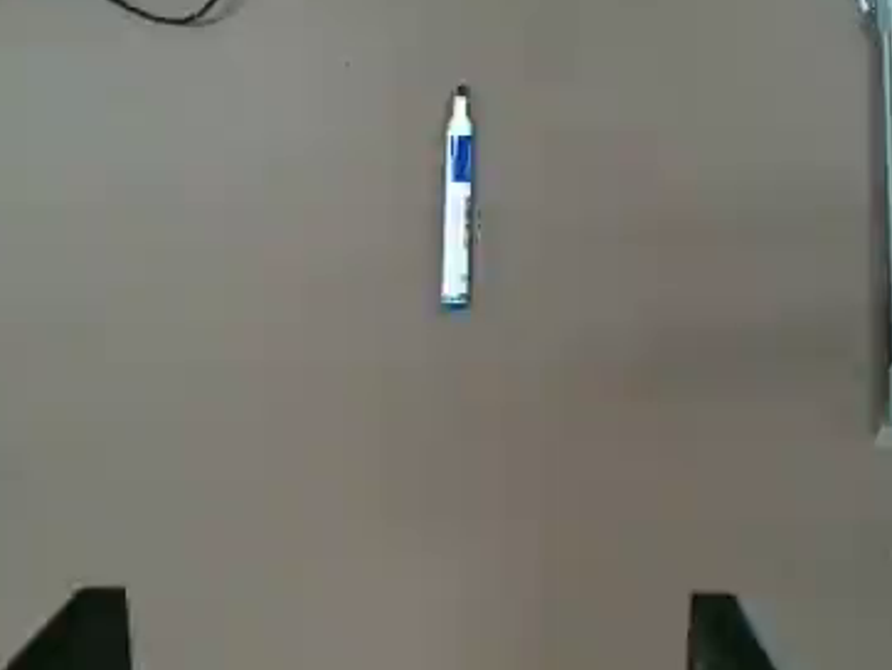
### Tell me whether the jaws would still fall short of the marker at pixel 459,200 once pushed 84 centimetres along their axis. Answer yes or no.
No

